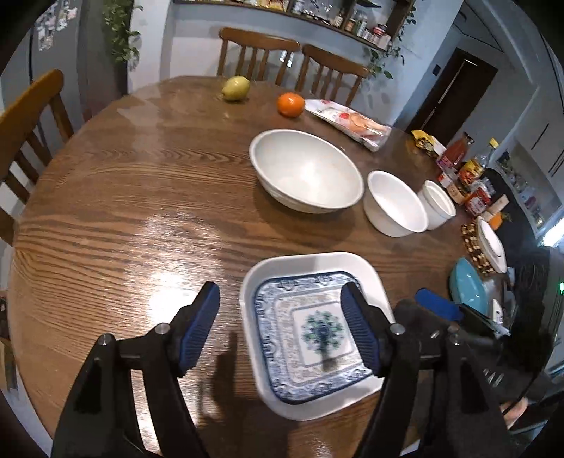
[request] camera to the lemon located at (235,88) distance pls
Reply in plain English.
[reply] The camera sees the lemon located at (235,88) at a depth of 373 mm.
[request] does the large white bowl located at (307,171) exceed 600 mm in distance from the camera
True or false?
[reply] false
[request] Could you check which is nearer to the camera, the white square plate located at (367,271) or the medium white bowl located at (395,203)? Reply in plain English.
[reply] Checking the white square plate located at (367,271) against the medium white bowl located at (395,203), the one with less depth is the white square plate.
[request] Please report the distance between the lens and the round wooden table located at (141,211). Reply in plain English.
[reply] The round wooden table located at (141,211) is at a depth of 201 mm.
